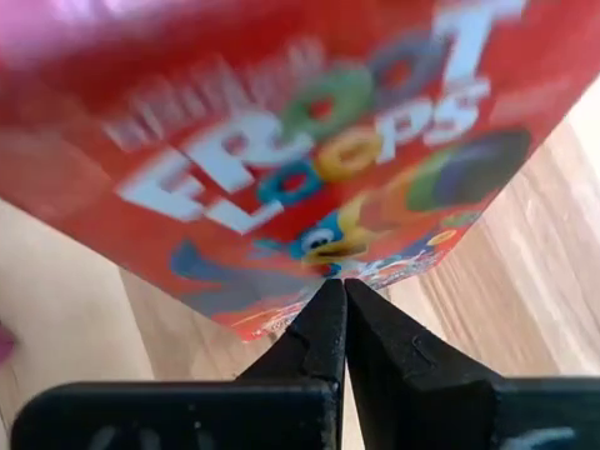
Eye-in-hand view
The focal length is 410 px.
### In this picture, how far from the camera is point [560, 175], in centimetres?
Roughly 15.8 cm

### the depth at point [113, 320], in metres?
Roughly 0.148 m

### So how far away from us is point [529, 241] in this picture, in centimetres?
Roughly 15.3 cm

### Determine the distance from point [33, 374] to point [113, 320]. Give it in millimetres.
Roughly 33 mm

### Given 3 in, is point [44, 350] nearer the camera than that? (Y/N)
N

